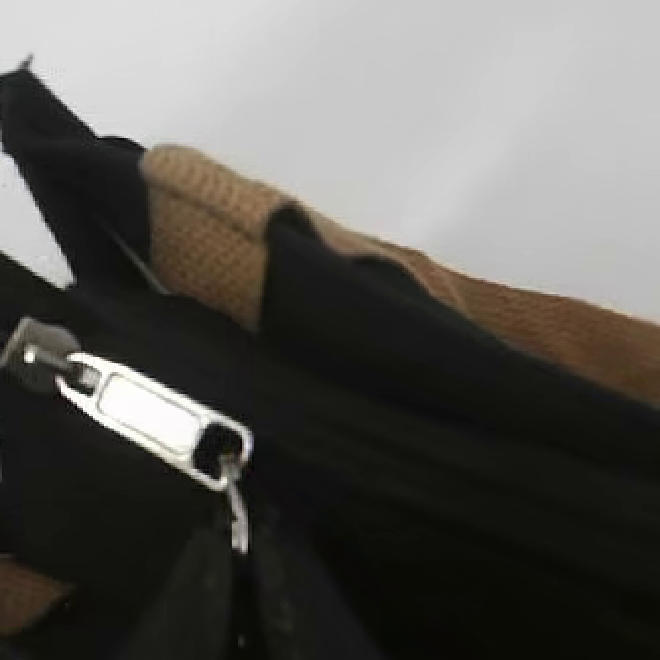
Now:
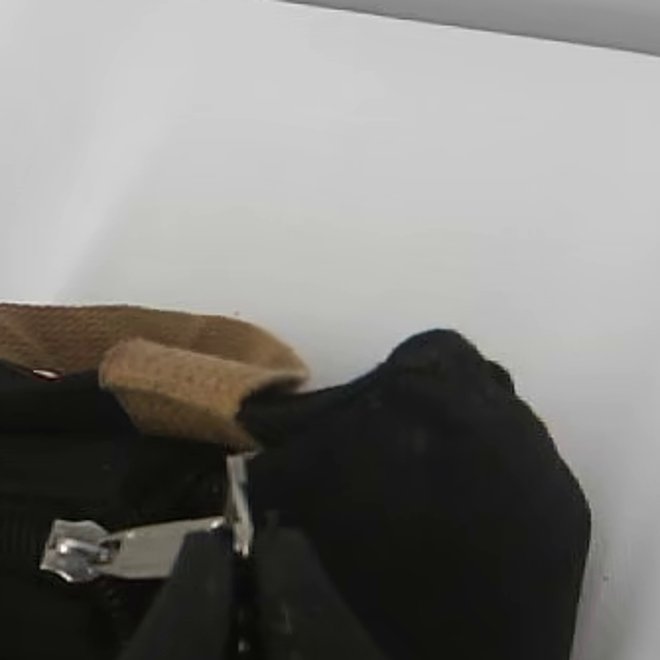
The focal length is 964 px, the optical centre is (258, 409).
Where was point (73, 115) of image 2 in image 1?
[364, 37]
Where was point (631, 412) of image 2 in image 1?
out of view
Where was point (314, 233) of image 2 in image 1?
[646, 236]
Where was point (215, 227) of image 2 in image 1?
[517, 203]
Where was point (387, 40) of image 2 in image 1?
out of view
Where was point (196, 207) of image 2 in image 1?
[497, 174]
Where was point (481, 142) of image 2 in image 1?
out of view
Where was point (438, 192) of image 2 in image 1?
out of view
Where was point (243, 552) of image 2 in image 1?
on the gripper
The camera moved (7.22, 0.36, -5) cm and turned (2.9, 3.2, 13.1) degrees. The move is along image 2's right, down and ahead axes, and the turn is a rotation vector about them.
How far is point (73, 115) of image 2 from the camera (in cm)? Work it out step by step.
Match in image 1: (364, 37)
Lens distortion: small
Without the rotation = (364, 37) rotated by (-2.9, -3.2, -13.1) degrees = (229, 84)
Parallax in x = 229 - 73 = 156 px
Pixels from centre = 229 - 258 = -29 px
Depth = (focal length * move right - pixels from centre * move ahead) / parallax = (964 * 7.22 - (-29) * (-5)) / 156 = (6960.08 - 145) / 156 = 6815.08 / 156 = 43.7 cm
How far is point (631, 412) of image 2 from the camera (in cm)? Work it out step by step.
Match in image 1: out of view, so can't triangulate
Depth ≈ 30.8 cm
